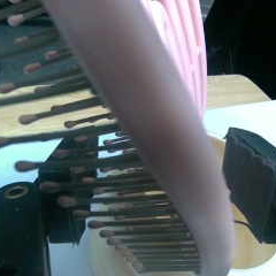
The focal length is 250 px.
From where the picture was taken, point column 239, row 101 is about 16.1 in away.
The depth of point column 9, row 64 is 49.0 in.
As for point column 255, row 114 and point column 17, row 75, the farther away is point column 17, row 75.
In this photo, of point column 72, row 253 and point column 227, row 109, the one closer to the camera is point column 72, row 253.
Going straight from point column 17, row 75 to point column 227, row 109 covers 44.8 in.
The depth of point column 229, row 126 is 13.3 in.
